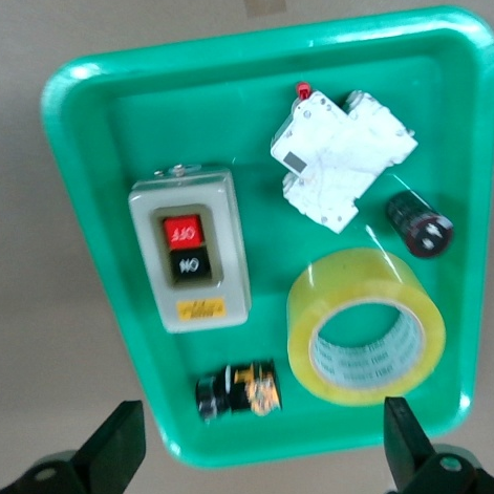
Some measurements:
Input: To group a napkin with the tape, which side of the photo, right or left, should it be placed on?
(A) right
(B) left
Output: (A) right
Input: Suppose the right side of the image were blacked out. Would the tape be hidden?
(A) no
(B) yes
Output: (B) yes
